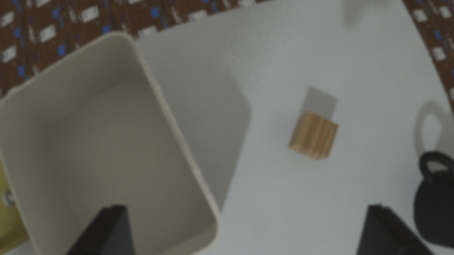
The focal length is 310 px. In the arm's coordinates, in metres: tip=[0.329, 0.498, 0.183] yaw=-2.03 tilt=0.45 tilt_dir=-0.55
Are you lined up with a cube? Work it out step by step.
Cube: at (313, 136)
Going straight down, the gripper lands at: (227, 207)
Gap right in the picture ~ 0.070 m
Gap up in the picture ~ 0.060 m
Picture right, in the arm's axes = (cos(yaw), sin(yaw)) = (cos(-2.03), sin(-2.03)) = (-0.443, -0.896)
Picture up, in the arm's axes = (-sin(yaw), cos(yaw)) = (0.896, -0.443)
Move = gap right * picture right + gap up * picture up = 0.070 * (-0.443, -0.896) + 0.060 * (0.896, -0.443) = (0.023, -0.089) m
Target = tip + move = (0.329, 0.498) + (0.023, -0.089) = (0.352, 0.409) m
Length of the move = sqrt(0.023**2 + (-0.089)**2) = 0.092 m
Lined up (within 0.02 m)? 0.092 >= 0.02, so no
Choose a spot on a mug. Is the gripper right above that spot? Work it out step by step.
Mug: at (449, 206)
Going straight down, the gripper lands at: (227, 207)
Gap right in the picture ~ 0.195 m
Gap up in the picture ~ -0.001 m
Picture right, in the arm's axes = (cos(yaw), sin(yaw)) = (cos(-2.03), sin(-2.03)) = (-0.443, -0.896)
Picture up, in the arm's axes = (-sin(yaw), cos(yaw)) = (0.896, -0.443)
Move = gap right * picture right + gap up * picture up = 0.195 * (-0.443, -0.896) + (-0.001) * (0.896, -0.443) = (-0.087, -0.174) m
Target = tip + move = (0.329, 0.498) + (-0.087, -0.174) = (0.242, 0.324) m
Length of the move = sqrt((-0.087)**2 + (-0.174)**2) = 0.195 m
Lined up (within 0.02 m)? 0.195 >= 0.02, so no
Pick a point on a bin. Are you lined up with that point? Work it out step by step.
Bin: at (104, 158)
Going straight down, the gripper lands at: (227, 207)
Gap right in the picture ~ -0.114 m
Gap up in the picture ~ 0.043 m
Picture right, in the arm's axes = (cos(yaw), sin(yaw)) = (cos(-2.03), sin(-2.03)) = (-0.443, -0.896)
Picture up, in the arm's axes = (-sin(yaw), cos(yaw)) = (0.896, -0.443)
Move = gap right * picture right + gap up * picture up = -0.114 * (-0.443, -0.896) + 0.043 * (0.896, -0.443) = (0.089, 0.083) m
Target = tip + move = (0.329, 0.498) + (0.089, 0.083) = (0.418, 0.581) m
Length of the move = sqrt(0.089**2 + 0.083**2) = 0.122 m
Lined up (within 0.02 m)? 0.122 >= 0.02, so no
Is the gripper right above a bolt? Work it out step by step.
Bolt: at (8, 198)
Going straight down, the gripper lands at: (227, 207)
Gap right in the picture ~ -0.216 m
Gap up in the picture ~ 0.003 m
Picture right, in the arm's axes = (cos(yaw), sin(yaw)) = (cos(-2.03), sin(-2.03)) = (-0.443, -0.896)
Picture up, in the arm's axes = (-sin(yaw), cos(yaw)) = (0.896, -0.443)
Move = gap right * picture right + gap up * picture up = -0.216 * (-0.443, -0.896) + 0.003 * (0.896, -0.443) = (0.098, 0.192) m
Target = tip + move = (0.329, 0.498) + (0.098, 0.192) = (0.427, 0.690) m
Length of the move = sqrt(0.098**2 + 0.192**2) = 0.216 m
Lined up (within 0.02 m)? 0.216 >= 0.02, so no
